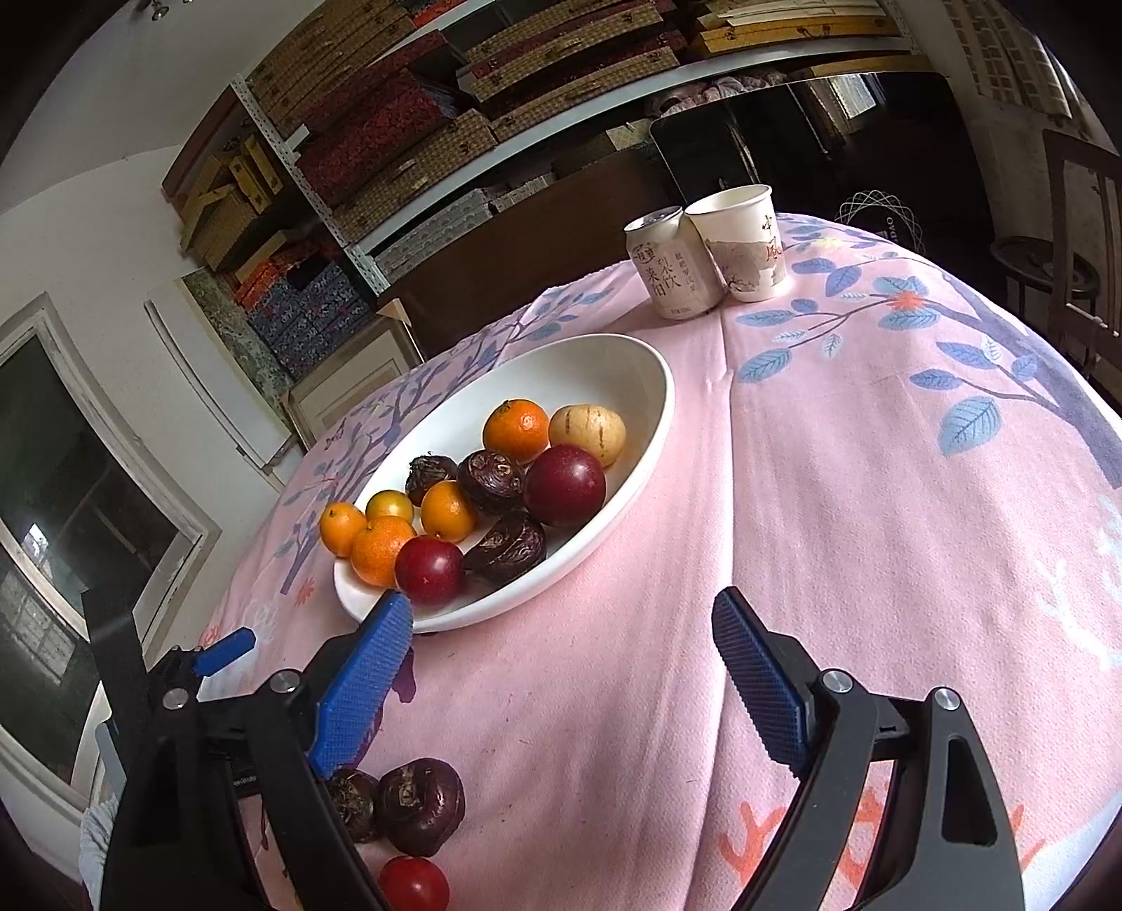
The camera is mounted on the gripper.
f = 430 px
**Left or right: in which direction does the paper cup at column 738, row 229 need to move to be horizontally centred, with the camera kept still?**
Left.

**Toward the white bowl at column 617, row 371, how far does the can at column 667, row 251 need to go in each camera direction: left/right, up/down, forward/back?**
Left 0.045 meters, down 0.106 meters, back 0.011 meters.

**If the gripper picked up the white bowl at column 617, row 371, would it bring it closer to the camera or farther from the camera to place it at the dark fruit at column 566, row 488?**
Closer.

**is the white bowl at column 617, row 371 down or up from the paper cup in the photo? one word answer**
Down.

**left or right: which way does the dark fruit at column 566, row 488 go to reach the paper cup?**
Right.

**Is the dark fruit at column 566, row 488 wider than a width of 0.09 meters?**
Nope.

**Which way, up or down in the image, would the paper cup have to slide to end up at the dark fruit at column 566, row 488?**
Down.

